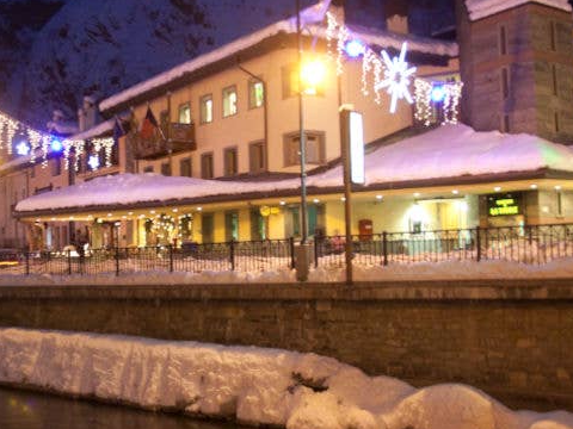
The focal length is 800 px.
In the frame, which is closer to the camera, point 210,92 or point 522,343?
point 522,343

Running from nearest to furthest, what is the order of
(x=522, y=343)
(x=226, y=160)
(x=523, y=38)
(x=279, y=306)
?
1. (x=522, y=343)
2. (x=279, y=306)
3. (x=523, y=38)
4. (x=226, y=160)

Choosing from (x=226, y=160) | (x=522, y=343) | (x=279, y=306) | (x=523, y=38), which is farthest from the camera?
(x=226, y=160)

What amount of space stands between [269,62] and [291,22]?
251cm

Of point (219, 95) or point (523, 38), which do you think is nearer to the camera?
point (523, 38)

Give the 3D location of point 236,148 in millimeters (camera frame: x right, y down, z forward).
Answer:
(-2351, -3055, 37069)

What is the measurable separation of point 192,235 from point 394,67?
41.1ft

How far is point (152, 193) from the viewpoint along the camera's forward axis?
35.4 metres

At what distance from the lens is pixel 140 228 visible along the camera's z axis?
43208 millimetres

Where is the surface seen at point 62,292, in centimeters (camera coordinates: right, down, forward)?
(-791, 277, 2758)

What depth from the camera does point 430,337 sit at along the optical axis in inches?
782

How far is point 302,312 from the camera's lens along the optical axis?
21.8 m

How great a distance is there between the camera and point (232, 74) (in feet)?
123

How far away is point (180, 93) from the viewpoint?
41692 millimetres

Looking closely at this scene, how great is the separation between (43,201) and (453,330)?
76.4ft

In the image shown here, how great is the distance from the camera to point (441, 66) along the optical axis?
38.3m

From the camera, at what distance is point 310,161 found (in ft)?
110

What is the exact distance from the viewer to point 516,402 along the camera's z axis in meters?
18.8

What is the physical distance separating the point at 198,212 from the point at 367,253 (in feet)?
48.4

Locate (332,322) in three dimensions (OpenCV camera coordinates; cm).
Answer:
(114, 282, 2136)

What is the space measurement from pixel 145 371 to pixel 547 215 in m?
14.8

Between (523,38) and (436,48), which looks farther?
(436,48)

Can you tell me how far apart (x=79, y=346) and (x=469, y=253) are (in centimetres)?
1217
